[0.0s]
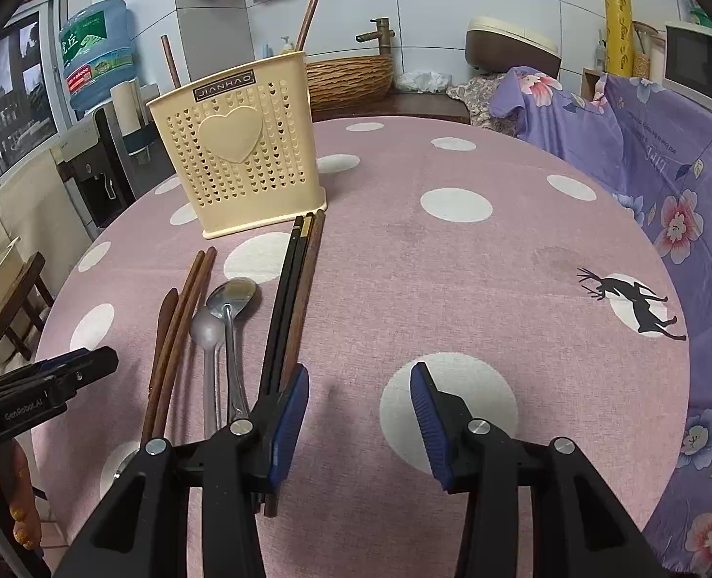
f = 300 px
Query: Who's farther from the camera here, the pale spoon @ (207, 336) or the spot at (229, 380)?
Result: The pale spoon @ (207, 336).
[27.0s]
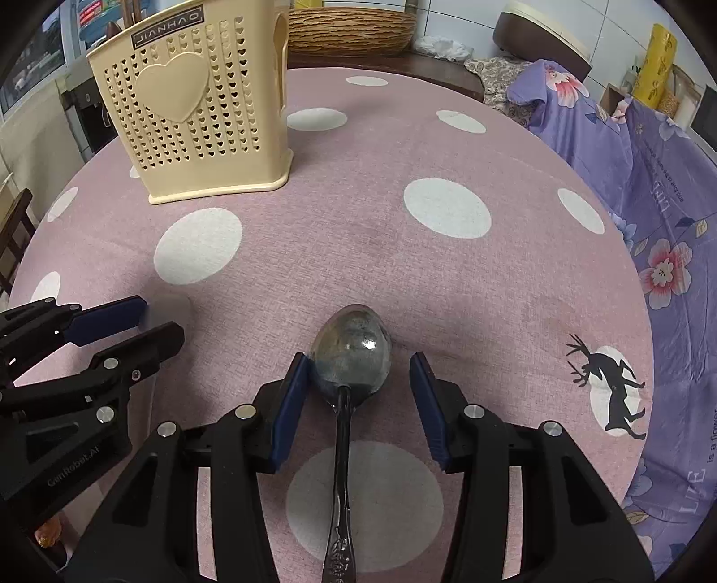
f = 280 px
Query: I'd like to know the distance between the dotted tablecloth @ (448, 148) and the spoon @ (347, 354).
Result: 23.8 cm.
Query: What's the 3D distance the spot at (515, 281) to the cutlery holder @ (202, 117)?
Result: 23.4 cm.
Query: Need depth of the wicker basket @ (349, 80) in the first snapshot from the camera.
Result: 61.3 cm.
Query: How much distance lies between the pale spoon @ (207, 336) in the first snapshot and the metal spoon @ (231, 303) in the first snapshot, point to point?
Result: 2.8 cm.
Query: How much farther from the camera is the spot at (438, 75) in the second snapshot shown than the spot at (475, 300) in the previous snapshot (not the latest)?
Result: 27.5 cm.
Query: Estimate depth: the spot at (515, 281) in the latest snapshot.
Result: 16.3 cm.
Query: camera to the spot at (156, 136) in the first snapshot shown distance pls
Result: 65.2 cm.
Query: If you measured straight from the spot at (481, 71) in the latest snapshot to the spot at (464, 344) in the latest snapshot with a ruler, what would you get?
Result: 80.3 cm.
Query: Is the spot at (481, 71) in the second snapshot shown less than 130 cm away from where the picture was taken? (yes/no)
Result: Yes.
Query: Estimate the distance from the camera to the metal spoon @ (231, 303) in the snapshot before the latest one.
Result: 18.9 cm.
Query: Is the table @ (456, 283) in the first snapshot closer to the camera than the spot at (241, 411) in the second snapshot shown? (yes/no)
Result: No.
